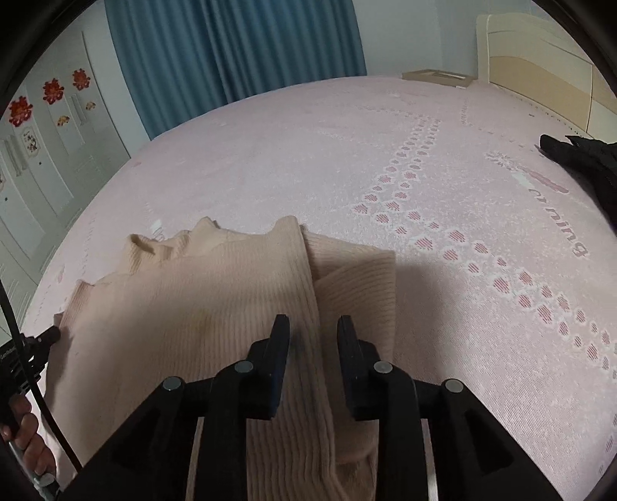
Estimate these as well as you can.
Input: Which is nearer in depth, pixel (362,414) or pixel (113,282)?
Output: Pixel (362,414).
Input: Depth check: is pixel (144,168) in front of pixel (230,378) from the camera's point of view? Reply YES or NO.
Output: NO.
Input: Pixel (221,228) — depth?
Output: 0.258 m.
